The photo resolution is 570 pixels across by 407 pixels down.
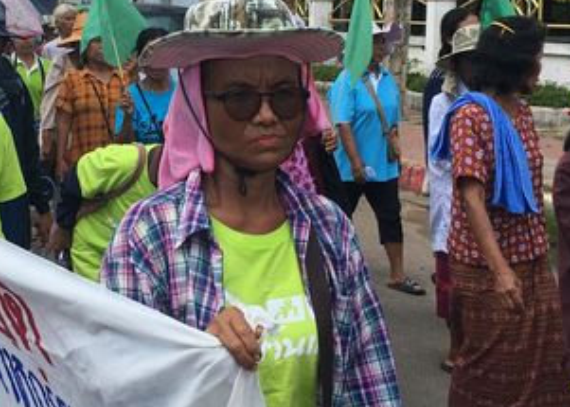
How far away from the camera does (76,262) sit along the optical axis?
4048 mm

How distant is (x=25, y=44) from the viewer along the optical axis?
8118 millimetres

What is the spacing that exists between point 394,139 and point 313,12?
477 inches

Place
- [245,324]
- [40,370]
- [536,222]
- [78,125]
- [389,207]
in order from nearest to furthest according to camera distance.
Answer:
[245,324]
[40,370]
[536,222]
[78,125]
[389,207]

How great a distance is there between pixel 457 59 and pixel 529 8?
427 inches

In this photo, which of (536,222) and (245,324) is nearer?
(245,324)

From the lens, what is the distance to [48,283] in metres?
2.01

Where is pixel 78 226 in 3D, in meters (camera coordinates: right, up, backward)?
(-0.80, -0.09, -4.00)

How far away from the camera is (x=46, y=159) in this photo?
5.85m

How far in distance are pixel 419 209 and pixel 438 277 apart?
13.9 ft

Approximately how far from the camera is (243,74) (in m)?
1.94

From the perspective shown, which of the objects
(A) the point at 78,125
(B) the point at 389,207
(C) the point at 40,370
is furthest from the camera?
(B) the point at 389,207

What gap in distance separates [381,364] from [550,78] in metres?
12.5

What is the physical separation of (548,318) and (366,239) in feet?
14.0

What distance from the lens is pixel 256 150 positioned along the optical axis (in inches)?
76.3

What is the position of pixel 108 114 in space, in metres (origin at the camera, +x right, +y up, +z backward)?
(-0.88, 0.44, -5.12)

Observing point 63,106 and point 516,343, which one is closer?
point 516,343

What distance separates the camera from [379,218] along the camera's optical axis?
640cm

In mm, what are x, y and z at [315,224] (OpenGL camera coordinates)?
(57, -39, -2042)

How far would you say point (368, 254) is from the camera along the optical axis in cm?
765

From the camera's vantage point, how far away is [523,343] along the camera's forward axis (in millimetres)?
3805

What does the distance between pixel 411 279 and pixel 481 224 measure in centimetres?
335

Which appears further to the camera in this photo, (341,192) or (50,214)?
(341,192)
